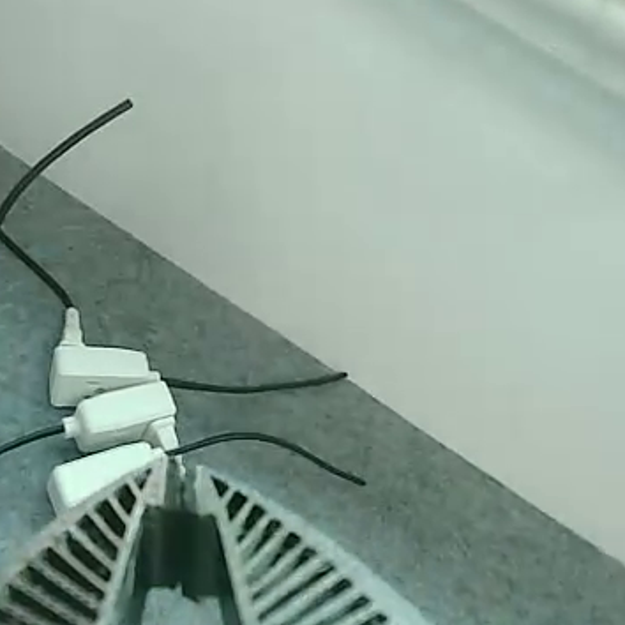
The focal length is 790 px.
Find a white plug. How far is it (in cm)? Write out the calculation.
Position in the image: (112, 419)
Opposite edges: (66, 430), (174, 405)
Span in pixels = sqrt((174 - 66)^2 + (430 - 405)^2) = 111 px
Physical span ≈ 5.3 cm
Depth = focal length * physical span / span in pixels = 790 * 5.3 / 111 = 37.7 cm
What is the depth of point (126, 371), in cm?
37.5
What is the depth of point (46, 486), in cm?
35.9
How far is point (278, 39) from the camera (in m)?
0.392
